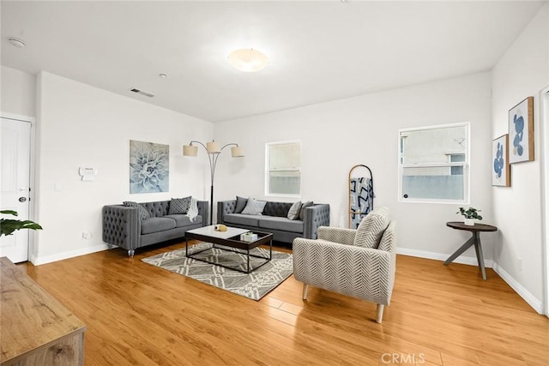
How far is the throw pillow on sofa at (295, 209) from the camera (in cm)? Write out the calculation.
Opposite edges: (297, 201), (291, 220)
Real size ≈ 38.1 cm
Apparent size = √((297 − 291)² + (220 − 201)²) = 20 px
Focal length ≈ 240 px
Distance = focal length × real size / apparent size = 240 × 38.1 / 20 = 457.2 cm
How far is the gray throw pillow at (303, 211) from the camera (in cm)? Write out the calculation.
Opposite edges: (312, 201), (299, 219)
Real size ≈ 42.2 cm
Apparent size = √((312 − 299)² + (219 − 201)²) = 22 px
Distance = focal length × real size / apparent size = 240 × 42.2 / 22 = 460.4 cm
